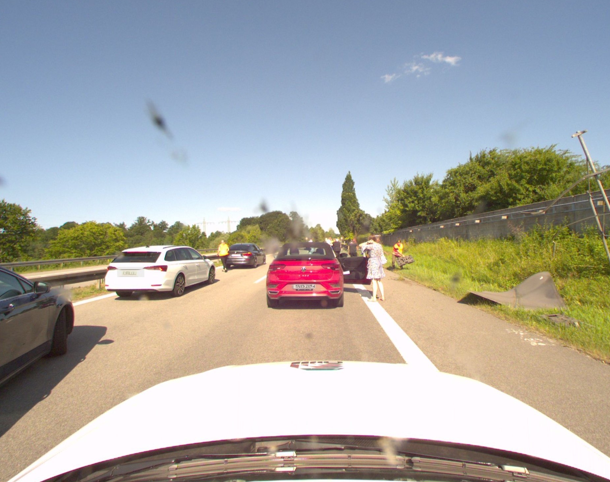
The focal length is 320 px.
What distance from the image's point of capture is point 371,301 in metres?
7.92

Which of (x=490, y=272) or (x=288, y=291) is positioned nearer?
(x=288, y=291)

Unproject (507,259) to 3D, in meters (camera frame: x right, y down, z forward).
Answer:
(7.54, 0.67, 11.75)

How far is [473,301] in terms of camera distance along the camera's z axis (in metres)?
7.61

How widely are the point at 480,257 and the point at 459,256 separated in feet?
4.83

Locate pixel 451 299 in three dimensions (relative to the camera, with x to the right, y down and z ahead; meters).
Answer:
(3.76, 1.47, 8.16)

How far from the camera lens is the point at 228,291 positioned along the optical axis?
10042 millimetres

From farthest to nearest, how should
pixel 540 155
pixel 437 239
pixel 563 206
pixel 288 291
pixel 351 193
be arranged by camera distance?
pixel 351 193, pixel 437 239, pixel 540 155, pixel 563 206, pixel 288 291

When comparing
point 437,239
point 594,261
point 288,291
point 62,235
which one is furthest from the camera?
point 62,235

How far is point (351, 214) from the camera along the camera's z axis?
63.4 metres

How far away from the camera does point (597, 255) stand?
847 cm

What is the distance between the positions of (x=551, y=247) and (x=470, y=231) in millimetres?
8293

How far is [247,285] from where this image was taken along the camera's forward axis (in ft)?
37.5

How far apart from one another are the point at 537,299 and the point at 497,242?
23.7 feet

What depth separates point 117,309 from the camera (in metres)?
7.73

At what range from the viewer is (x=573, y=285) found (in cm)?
815

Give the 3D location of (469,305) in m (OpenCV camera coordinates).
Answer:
(3.83, 1.47, 7.36)

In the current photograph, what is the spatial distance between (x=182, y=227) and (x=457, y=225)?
63935 mm

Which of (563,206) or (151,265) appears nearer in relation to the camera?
(151,265)

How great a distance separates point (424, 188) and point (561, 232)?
764 inches

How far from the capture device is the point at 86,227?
136ft

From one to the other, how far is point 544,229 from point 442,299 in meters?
6.40

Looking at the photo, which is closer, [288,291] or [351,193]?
[288,291]
